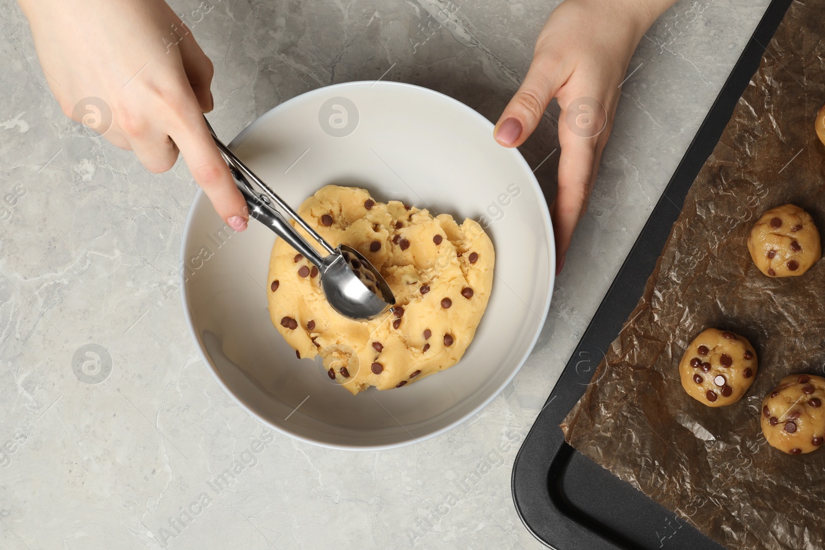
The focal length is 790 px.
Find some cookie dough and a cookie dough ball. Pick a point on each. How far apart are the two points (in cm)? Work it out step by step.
Cookie dough: pixel (413, 276), depth ≈ 47.5 cm
Cookie dough ball: pixel (801, 415), depth ≈ 45.6 cm
Difference in the image plane ≈ 23.8 cm
Depth difference = 47.5 − 45.6 = 1.9 cm
Distance = √(difference in the image plane² + depth difference²) = √(23.8² + 1.9²) = 23.9 cm
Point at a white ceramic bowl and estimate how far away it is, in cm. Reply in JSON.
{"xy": [389, 168], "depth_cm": 50.7}
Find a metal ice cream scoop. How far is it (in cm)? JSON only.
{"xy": [335, 262], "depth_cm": 44.8}
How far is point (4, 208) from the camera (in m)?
0.547
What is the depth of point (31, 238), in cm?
54.5
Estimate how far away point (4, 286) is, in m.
0.543
